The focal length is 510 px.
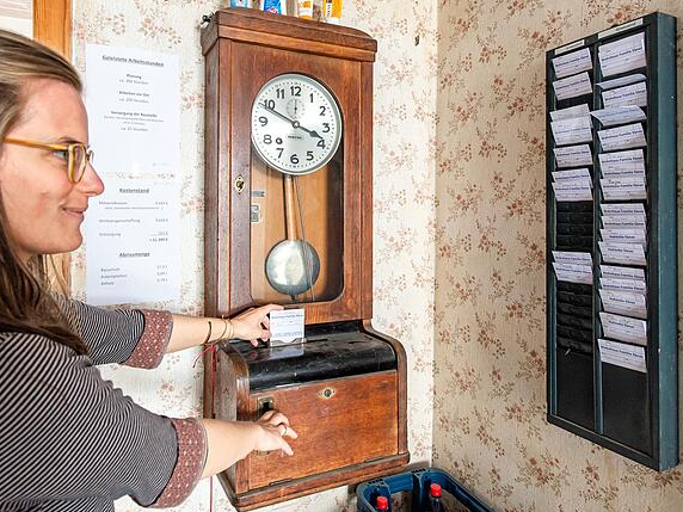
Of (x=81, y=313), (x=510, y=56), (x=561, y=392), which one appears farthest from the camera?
(x=510, y=56)

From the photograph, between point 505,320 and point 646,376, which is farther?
point 505,320

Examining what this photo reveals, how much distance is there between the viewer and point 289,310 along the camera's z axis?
43.9 inches

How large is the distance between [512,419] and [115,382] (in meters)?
0.96

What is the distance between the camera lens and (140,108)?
3.79 feet

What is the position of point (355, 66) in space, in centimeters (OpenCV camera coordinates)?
(3, -44, 119)

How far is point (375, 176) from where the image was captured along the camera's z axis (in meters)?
1.44

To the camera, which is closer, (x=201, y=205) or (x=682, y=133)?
(x=682, y=133)

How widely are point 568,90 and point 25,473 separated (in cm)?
107

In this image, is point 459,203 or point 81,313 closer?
point 81,313

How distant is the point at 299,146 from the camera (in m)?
1.16

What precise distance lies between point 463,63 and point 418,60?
0.47 feet

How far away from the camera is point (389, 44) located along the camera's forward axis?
1.45 metres

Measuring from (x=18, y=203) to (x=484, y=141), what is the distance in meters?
1.09

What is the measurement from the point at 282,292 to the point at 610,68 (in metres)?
0.78

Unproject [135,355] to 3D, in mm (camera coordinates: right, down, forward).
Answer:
(-396, 190, 970)

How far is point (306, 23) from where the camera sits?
3.70 feet

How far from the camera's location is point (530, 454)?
1.25 metres

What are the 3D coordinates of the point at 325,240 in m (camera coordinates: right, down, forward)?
(-0.04, -0.04, 1.21)

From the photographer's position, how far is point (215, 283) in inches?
43.0

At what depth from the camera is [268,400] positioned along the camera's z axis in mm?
1009

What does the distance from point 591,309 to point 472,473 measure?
67cm

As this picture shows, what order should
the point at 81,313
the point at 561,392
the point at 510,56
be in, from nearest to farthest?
the point at 81,313 < the point at 561,392 < the point at 510,56
